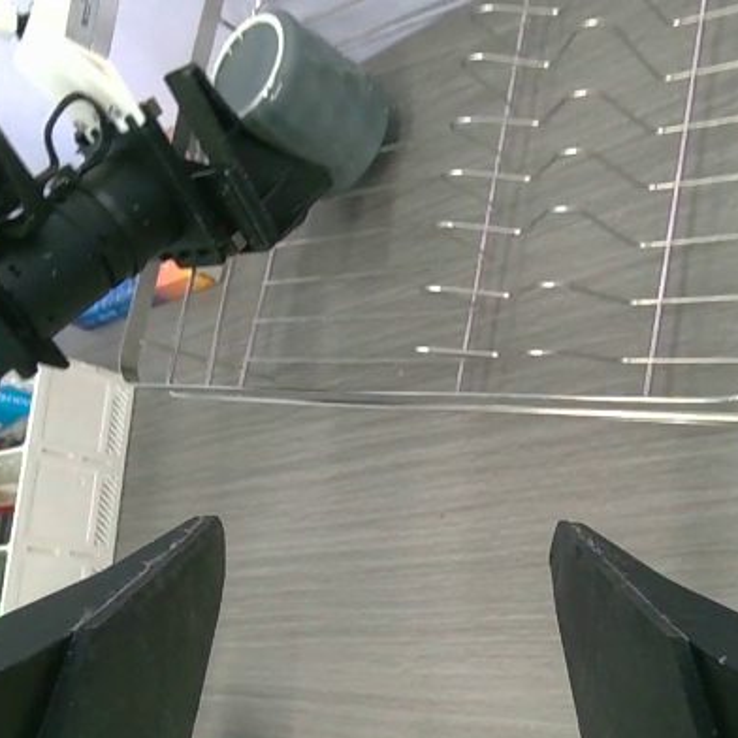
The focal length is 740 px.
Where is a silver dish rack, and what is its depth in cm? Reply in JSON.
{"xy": [577, 234], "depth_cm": 41.8}
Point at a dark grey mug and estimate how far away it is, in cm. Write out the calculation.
Location: (296, 93)
Opposite edges: (228, 40), (377, 154)
Apparent span = √((377 - 228)² + (154 - 40)²) = 188 px
Actual span ≈ 11.7 cm
Distance from the camera = focal length · actual span / apparent span = 740 · 11.7 / 188 = 46.1 cm
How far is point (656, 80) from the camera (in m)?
0.407
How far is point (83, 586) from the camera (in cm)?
10.3
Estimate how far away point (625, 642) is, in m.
0.100
